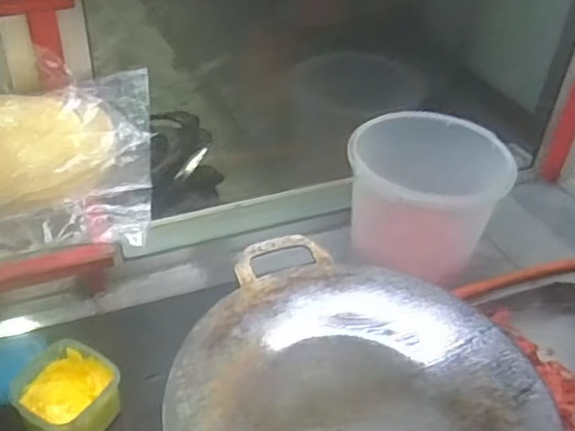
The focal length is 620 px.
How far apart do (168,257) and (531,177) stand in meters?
0.654

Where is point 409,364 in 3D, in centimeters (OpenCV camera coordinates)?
(11.6, 14.3, 60.8)

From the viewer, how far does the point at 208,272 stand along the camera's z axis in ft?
2.904

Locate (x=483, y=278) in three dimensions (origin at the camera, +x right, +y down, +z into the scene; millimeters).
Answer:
(287, 93, 945)

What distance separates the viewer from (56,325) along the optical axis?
2.656ft

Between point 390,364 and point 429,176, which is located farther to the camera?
point 429,176

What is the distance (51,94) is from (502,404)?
544mm

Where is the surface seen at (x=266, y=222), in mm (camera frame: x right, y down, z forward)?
(-33, 11, 945)

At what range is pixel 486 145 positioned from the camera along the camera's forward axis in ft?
2.847

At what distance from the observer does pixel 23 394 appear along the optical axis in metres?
0.667

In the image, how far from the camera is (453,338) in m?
0.616

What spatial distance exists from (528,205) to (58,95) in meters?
0.814

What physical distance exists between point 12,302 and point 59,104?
31.8cm

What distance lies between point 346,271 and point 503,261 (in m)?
0.400

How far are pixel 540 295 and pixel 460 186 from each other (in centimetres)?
18.0

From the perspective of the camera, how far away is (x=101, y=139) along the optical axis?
57.4cm

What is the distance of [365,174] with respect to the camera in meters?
0.819

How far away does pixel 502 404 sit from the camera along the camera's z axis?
56.8 centimetres

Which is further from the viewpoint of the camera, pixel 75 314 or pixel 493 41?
pixel 493 41

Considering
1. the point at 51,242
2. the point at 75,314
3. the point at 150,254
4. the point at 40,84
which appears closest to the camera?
the point at 51,242

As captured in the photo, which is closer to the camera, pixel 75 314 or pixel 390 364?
pixel 390 364

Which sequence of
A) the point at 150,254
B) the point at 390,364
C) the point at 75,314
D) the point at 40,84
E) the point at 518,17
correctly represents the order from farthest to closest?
the point at 518,17
the point at 150,254
the point at 75,314
the point at 40,84
the point at 390,364

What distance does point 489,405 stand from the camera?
570mm
